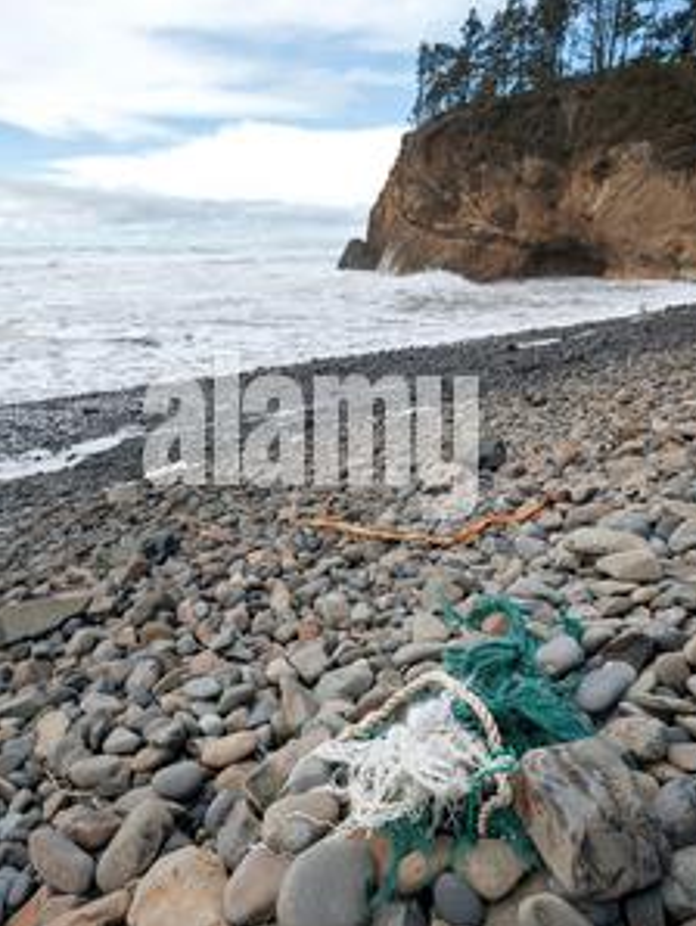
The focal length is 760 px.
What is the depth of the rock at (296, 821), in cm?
176.2
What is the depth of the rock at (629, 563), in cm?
253.3
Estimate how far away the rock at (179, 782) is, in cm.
213.3
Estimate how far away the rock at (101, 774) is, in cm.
227.4
